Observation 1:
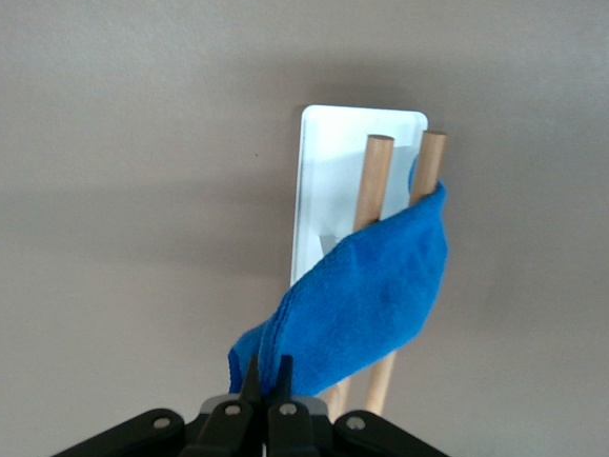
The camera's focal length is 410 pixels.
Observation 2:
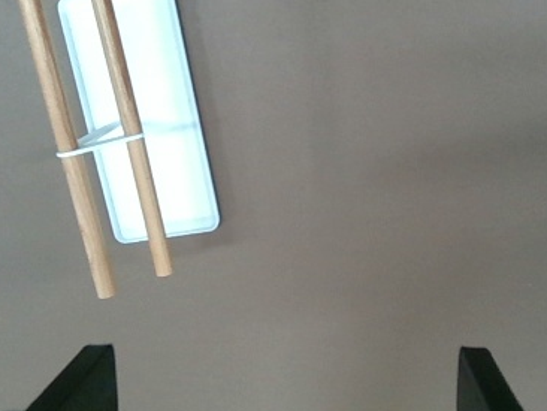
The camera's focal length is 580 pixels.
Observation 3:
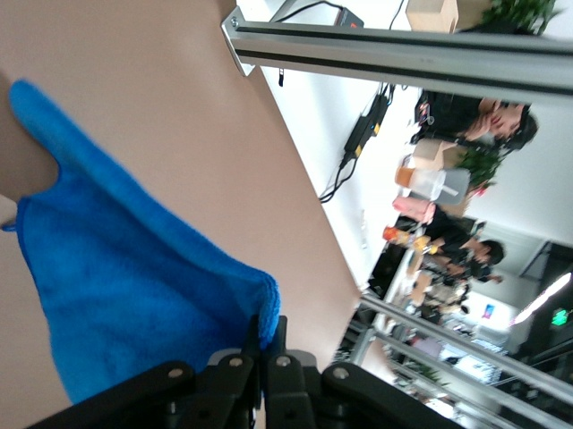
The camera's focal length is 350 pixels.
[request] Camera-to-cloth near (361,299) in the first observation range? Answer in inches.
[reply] About 8.3 in.
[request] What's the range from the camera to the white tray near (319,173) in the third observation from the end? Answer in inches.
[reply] Its depth is about 14.3 in.
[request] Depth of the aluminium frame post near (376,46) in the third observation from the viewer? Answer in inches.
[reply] Maybe 13.2 in.
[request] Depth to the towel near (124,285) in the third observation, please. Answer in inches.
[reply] Close to 7.7 in.
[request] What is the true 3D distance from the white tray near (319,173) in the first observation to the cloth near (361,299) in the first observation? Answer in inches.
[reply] Just about 7.0 in.
